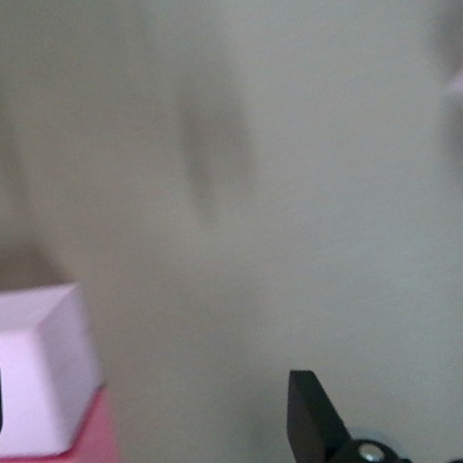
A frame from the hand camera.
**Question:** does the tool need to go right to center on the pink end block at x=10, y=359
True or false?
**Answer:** false

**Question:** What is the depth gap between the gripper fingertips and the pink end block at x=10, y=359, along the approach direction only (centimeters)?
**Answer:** 5.0 cm

